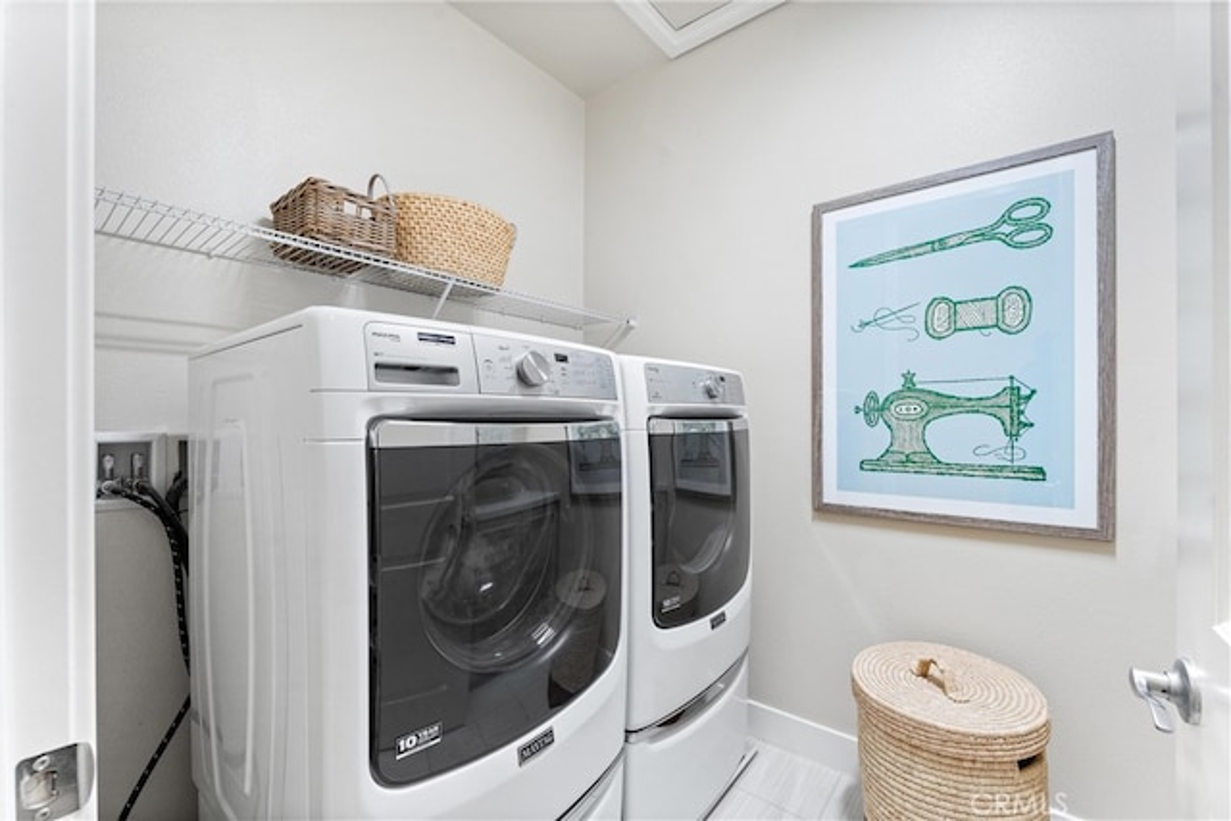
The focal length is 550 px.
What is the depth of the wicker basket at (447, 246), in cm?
153.3
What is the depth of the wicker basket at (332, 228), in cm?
133.8
